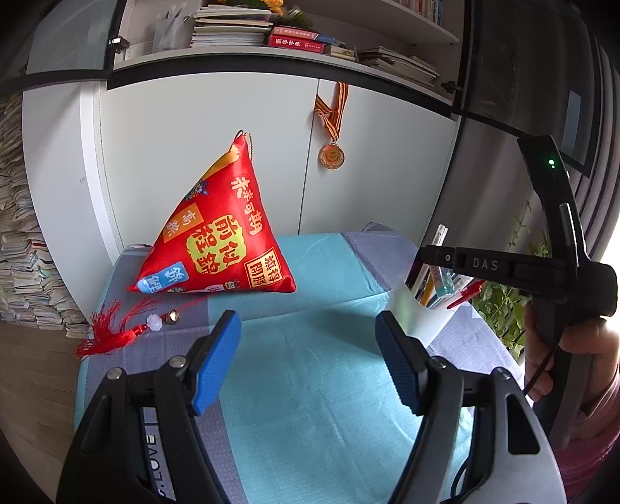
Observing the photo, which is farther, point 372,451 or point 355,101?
point 355,101

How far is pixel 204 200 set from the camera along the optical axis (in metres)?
0.230

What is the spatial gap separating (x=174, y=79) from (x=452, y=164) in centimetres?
93.9

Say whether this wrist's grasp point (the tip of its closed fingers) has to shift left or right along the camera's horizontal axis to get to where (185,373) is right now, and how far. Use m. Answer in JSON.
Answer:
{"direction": "left", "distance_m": 0.044}

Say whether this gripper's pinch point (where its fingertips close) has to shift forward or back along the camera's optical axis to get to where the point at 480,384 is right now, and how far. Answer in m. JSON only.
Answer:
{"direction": "back", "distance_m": 0.069}

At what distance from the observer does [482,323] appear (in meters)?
0.306

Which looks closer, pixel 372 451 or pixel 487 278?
pixel 487 278

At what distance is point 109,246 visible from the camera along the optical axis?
1.475ft

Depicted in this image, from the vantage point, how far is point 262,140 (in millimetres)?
498

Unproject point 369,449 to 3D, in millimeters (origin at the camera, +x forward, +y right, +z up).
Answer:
(161, 54, -184)

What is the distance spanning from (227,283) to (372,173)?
541 mm

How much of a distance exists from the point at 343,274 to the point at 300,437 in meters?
0.248

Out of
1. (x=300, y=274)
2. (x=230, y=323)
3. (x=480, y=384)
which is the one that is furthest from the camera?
(x=300, y=274)

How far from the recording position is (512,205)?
55.0 cm

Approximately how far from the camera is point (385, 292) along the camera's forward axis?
1.121 ft

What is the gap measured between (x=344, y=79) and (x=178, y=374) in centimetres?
63.6

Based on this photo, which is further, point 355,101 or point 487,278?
point 355,101

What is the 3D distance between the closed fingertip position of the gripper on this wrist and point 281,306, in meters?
0.175

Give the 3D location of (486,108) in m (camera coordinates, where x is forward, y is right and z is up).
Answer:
(0.505, 0.570, 0.469)

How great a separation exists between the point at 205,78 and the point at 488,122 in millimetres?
784

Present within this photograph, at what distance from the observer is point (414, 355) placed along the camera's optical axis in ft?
0.258

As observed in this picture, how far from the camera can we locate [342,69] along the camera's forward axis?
0.457 m

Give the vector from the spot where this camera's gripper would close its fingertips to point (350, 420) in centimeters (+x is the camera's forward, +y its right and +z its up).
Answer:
(5.7, 3.9, -12.8)

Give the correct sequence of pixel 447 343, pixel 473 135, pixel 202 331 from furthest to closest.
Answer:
1. pixel 473 135
2. pixel 447 343
3. pixel 202 331

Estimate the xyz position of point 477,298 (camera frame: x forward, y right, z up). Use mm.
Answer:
(482, 419, -113)

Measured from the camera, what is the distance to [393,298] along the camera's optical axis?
242 millimetres

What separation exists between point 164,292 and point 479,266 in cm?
34.5
